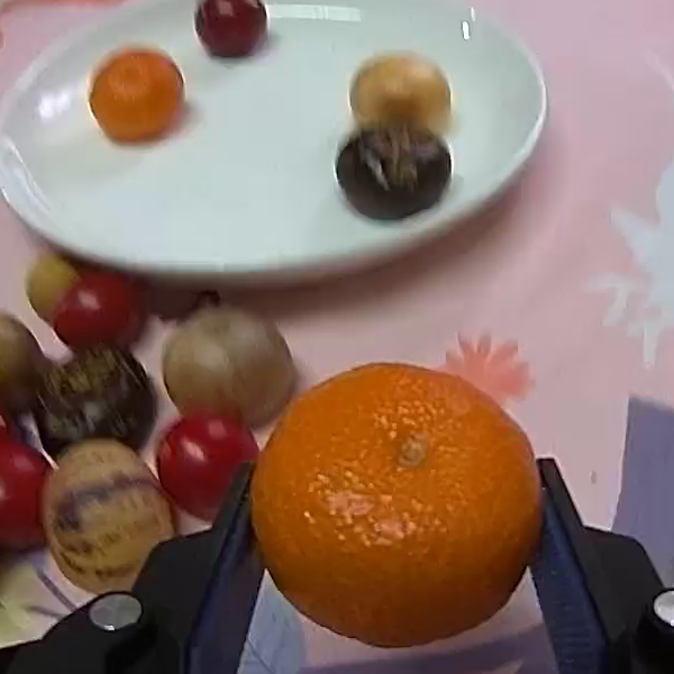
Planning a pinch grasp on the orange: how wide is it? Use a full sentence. The real width of the orange is roughly 0.046 meters.
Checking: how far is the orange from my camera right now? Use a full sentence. Along the camera's viewing axis, the orange is 0.095 meters out.
